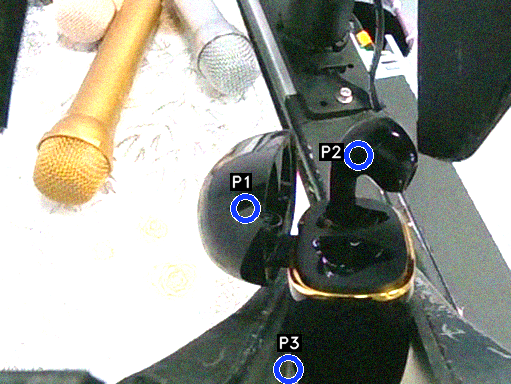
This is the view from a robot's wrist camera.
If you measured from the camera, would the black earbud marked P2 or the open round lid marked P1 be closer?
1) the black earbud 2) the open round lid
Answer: 2)
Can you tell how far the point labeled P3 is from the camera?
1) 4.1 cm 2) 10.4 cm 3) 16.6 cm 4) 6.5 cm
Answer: 2)
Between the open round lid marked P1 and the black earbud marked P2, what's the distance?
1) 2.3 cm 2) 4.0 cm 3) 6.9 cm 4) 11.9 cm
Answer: 2)
